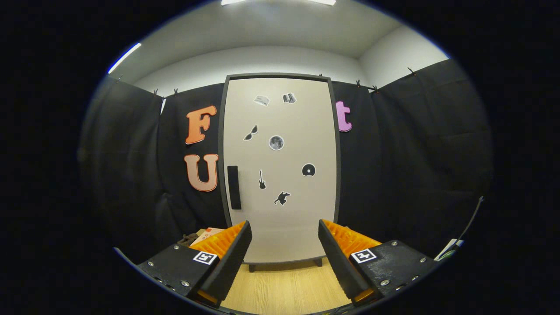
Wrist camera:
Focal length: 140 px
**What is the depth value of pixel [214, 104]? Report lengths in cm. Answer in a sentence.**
The distance between the lens and pixel [214, 104] is 88.6 centimeters.

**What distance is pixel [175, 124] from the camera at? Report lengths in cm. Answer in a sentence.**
From the look of it, pixel [175, 124] is 84.5 centimeters from the camera.

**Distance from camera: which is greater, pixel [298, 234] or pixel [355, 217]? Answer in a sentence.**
In terms of distance to the camera, between pixel [298, 234] and pixel [355, 217] the larger belongs to pixel [355, 217].

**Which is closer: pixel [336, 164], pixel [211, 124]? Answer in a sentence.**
Of pixel [336, 164] and pixel [211, 124], the camera is closer to pixel [336, 164].

